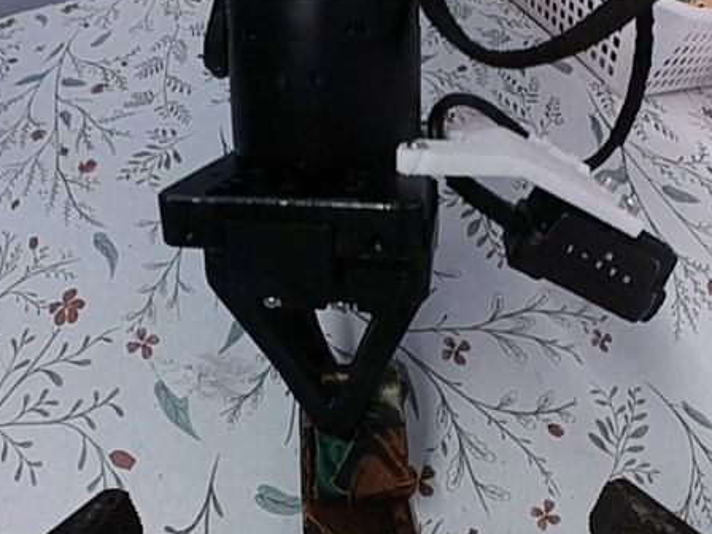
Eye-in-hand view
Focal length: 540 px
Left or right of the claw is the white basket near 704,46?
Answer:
Right.
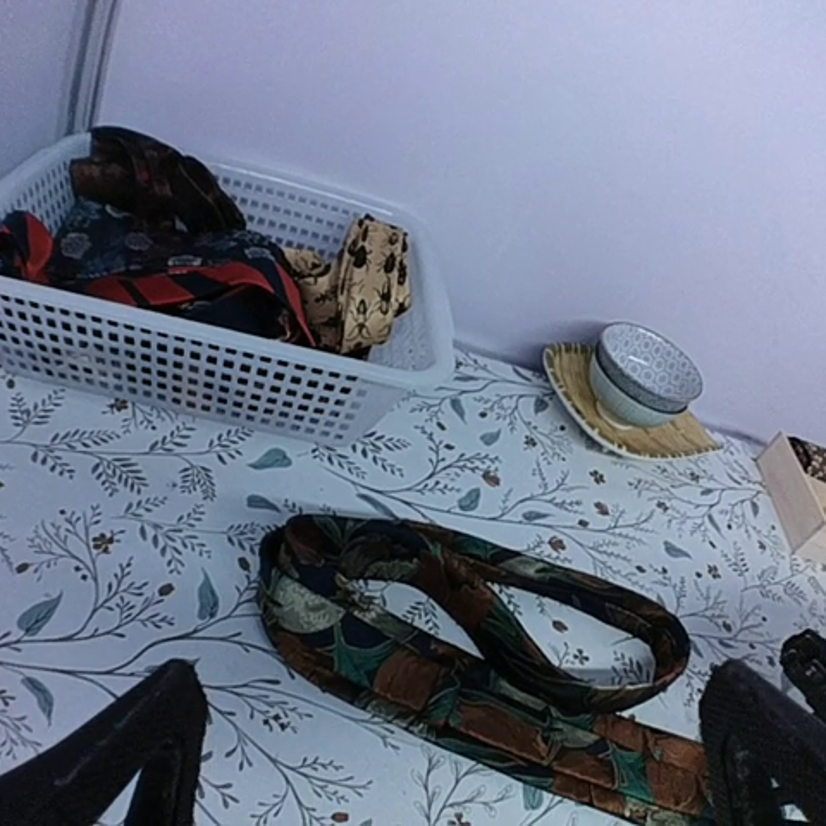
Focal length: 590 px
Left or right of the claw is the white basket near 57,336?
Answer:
Left.
